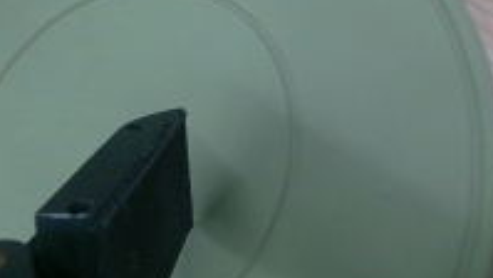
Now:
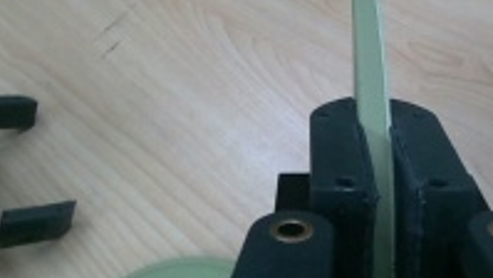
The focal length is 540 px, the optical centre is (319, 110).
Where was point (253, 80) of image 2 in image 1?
out of view
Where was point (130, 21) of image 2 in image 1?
out of view
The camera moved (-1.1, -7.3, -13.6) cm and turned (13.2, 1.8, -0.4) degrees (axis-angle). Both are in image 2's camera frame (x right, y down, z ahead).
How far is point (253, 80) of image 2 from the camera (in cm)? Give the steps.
Match in image 1: out of view, so can't triangulate
Depth by eye ≈ 34.6 cm
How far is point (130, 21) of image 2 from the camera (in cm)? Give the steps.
Match in image 1: out of view, so can't triangulate
Depth by eye ≈ 40.6 cm
